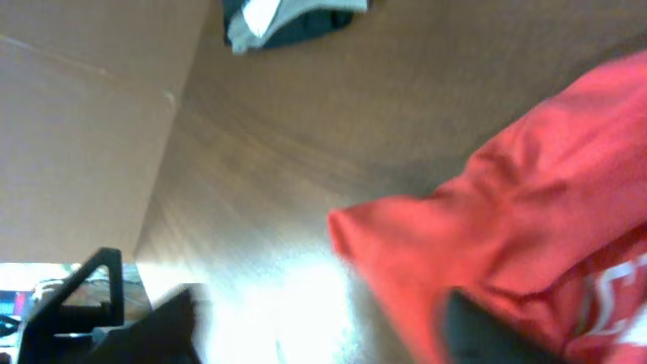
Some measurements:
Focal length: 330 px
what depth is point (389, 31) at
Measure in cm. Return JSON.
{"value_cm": 31.4}
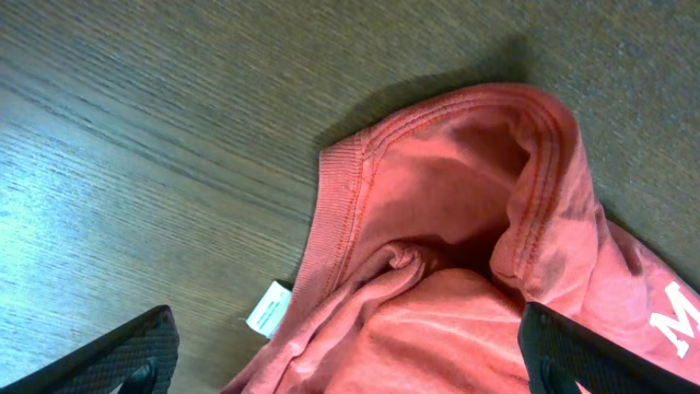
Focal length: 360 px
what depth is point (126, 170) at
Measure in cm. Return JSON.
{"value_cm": 15.6}
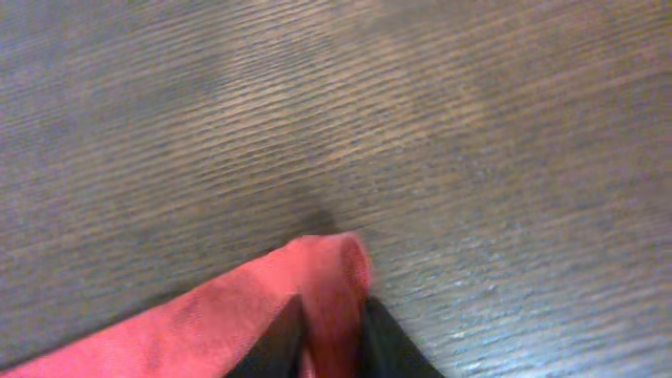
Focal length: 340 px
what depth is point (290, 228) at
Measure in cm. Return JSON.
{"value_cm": 10.6}
